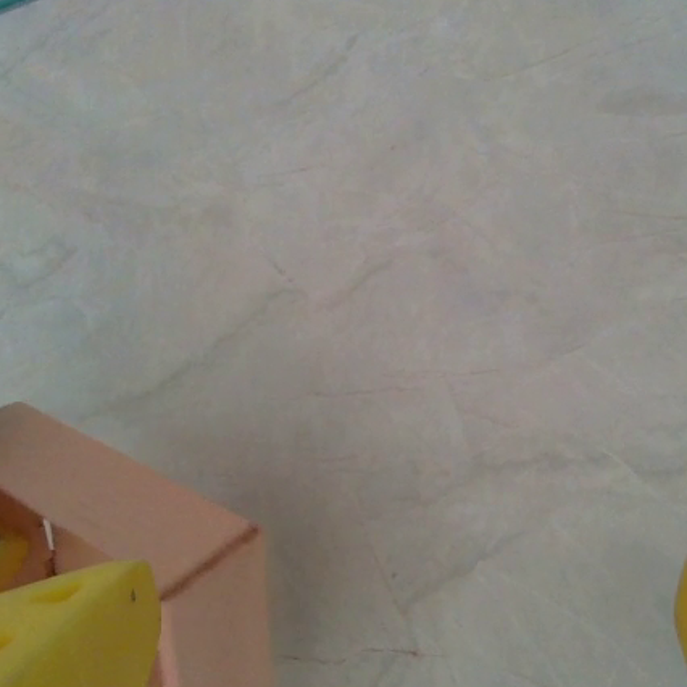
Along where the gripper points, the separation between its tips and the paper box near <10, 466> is 12.2 centimetres.
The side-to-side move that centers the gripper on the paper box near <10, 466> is 14.9 centimetres left.
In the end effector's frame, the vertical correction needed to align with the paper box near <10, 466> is 6.9 centimetres down.
